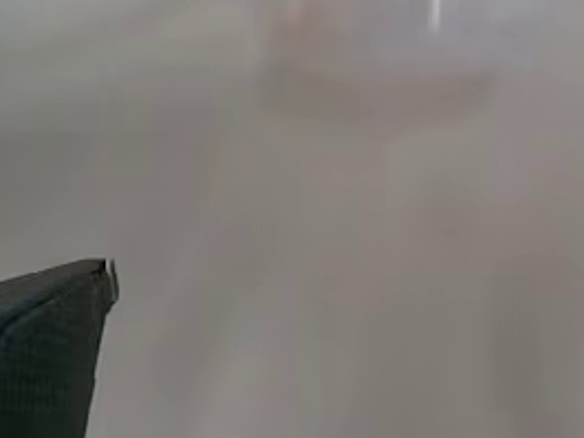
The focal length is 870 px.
**Question:** Estimate depth: the spot at (349, 300).
A. 39.4 centimetres
B. 24.1 centimetres
**Answer:** B

**Question:** What margin of depth does the spot at (373, 219) have over the spot at (496, 333)?
A. 4.1 centimetres
B. 24.1 centimetres
C. 13.4 centimetres
D. 7.4 centimetres
**Answer:** A

**Question:** Tell me: the spot at (292, 91) or the spot at (369, 269), which is nearer the camera?
A. the spot at (369, 269)
B. the spot at (292, 91)
**Answer:** A

**Question:** closer one? the spot at (459, 335) / the spot at (461, 234)
A. the spot at (459, 335)
B. the spot at (461, 234)
**Answer:** A

